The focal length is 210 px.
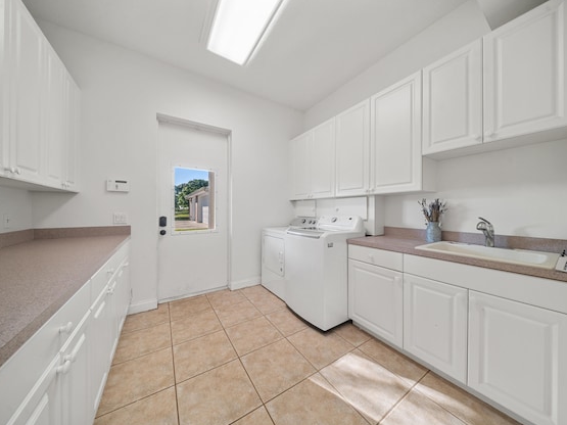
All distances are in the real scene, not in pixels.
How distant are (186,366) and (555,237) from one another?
2630 mm

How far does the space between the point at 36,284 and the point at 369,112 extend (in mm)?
2521

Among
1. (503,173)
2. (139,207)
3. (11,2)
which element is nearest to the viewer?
(11,2)

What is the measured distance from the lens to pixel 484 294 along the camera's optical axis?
116 cm

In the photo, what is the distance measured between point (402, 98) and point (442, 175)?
2.51ft

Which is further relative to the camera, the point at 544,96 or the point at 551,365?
the point at 544,96

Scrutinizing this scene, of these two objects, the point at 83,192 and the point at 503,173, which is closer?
the point at 503,173

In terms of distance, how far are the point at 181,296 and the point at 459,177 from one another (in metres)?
3.14

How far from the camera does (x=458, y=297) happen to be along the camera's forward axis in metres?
1.26

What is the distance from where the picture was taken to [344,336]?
6.00ft

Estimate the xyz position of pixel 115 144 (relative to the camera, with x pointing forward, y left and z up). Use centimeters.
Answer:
(216, 169, 69)

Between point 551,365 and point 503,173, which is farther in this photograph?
point 503,173

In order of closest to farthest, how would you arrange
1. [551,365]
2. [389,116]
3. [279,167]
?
[551,365] < [389,116] < [279,167]

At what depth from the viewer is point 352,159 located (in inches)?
88.8

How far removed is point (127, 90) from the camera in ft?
7.26

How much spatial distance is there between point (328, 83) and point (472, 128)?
1.85 m

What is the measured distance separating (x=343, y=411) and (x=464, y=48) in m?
2.48

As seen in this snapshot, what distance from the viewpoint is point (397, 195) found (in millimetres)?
2185

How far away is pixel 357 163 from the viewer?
7.26 feet

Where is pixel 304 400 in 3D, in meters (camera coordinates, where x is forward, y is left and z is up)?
(1.25, -0.13, -1.12)

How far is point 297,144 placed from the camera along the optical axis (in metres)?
3.07

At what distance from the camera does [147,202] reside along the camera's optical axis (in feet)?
7.58

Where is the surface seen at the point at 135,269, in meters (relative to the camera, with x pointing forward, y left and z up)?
(2.26, 1.56, -0.60)
